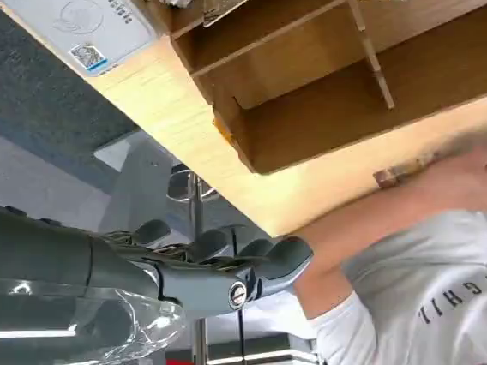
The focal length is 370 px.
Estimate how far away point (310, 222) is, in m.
0.62
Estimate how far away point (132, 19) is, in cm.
28.0
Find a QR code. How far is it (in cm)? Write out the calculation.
Pixel: (86, 52)
Edge pixels: (78, 45), (98, 66)
Size in the image = sqrt((98 - 78)**2 + (66 - 45)**2) = 29 px
Actual size ~ 2.3 cm
Distance from the camera = focal length * actual size / size in the image = 370 * 2.3 / 29 = 29.3 cm
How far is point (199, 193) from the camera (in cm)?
187.3
